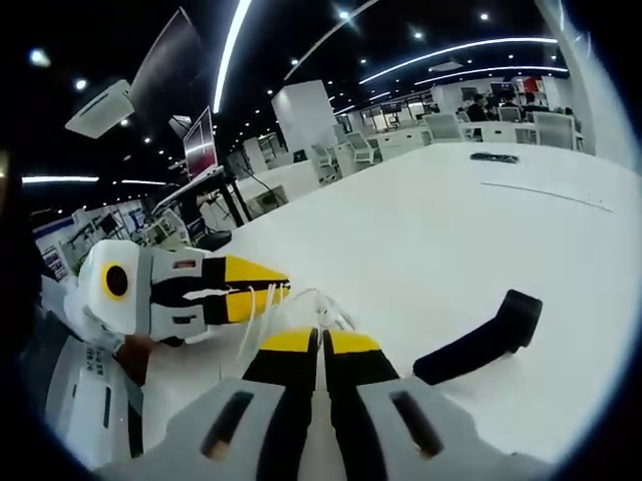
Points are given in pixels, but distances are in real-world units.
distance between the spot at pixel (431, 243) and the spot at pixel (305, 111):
5.366 m.
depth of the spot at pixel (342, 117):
5.678 m.
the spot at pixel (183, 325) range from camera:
0.140 m.
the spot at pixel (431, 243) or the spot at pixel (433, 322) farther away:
The spot at pixel (431, 243).
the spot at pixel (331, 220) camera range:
0.439 m.
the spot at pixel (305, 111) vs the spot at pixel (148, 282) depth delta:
4.425 m.
